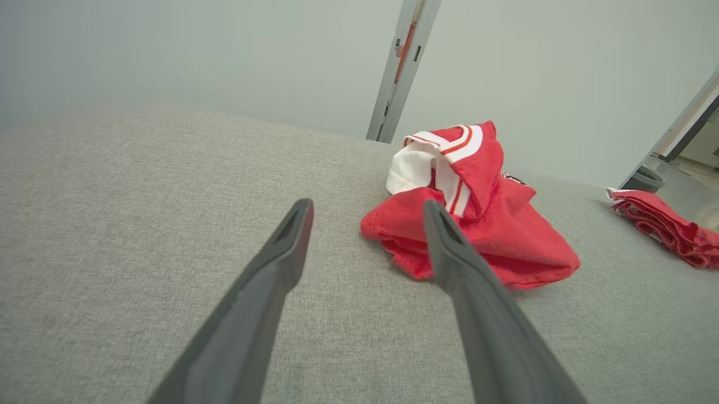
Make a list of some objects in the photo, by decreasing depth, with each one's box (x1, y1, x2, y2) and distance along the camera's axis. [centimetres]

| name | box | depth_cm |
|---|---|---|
| gray trash bin | [622, 165, 666, 193] | 102.3 |
| red and white cloth | [361, 121, 580, 289] | 20.4 |

